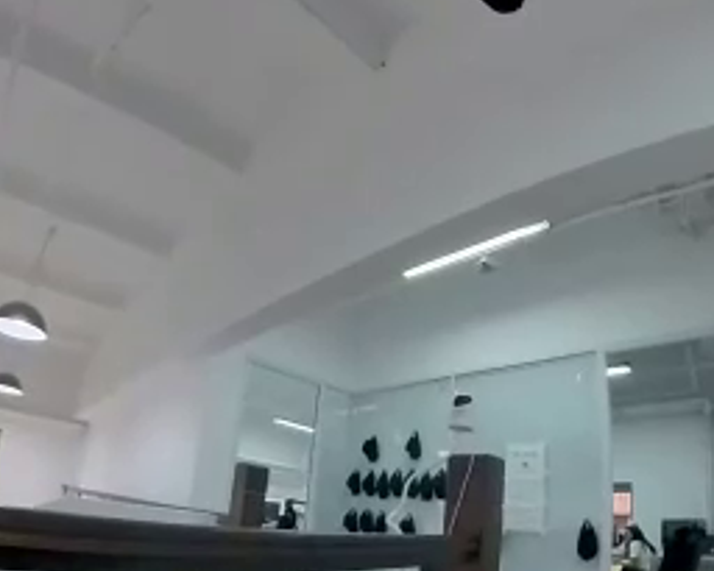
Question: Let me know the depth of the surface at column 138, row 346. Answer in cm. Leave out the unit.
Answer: 374.6

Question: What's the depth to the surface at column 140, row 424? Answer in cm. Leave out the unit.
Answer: 357.2

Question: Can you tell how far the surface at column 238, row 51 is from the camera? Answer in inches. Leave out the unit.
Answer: 100.9

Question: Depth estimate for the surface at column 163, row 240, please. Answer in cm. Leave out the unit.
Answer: 385.3

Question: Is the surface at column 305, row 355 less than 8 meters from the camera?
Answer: Yes

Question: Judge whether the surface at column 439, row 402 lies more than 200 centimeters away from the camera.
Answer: Yes

